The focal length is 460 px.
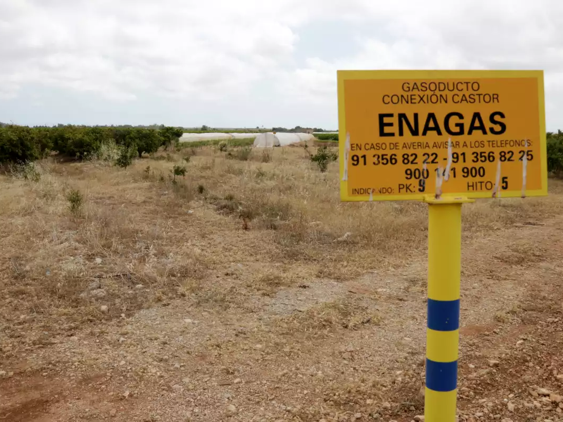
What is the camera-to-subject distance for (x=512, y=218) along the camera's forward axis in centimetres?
800

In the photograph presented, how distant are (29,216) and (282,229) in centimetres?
395

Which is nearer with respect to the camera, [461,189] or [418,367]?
[461,189]

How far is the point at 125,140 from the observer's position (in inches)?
697

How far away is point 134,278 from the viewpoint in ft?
15.9

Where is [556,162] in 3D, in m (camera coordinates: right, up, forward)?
(8.24, 1.45, 13.90)

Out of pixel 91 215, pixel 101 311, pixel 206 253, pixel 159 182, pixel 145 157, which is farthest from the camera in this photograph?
pixel 145 157

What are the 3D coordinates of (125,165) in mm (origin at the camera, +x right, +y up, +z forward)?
(-4426, 1297, 13049)

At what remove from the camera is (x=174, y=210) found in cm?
805

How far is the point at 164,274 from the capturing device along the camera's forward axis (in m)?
4.93

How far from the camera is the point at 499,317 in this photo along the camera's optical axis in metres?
4.03

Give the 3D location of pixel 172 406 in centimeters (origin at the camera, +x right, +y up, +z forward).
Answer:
(-67, -121, 283)

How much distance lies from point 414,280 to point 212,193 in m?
5.25

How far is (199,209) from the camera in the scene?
8.13 meters

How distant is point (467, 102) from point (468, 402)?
1.94 m

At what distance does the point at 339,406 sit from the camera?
2.82m

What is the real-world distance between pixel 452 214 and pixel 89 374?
8.77ft

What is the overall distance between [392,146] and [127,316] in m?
3.16

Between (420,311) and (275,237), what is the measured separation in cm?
268

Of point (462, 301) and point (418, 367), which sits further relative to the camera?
point (462, 301)

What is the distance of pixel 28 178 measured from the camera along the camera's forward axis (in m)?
10.1

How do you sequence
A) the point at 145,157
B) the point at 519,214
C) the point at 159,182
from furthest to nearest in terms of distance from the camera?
the point at 145,157 > the point at 159,182 > the point at 519,214

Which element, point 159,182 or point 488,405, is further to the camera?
point 159,182
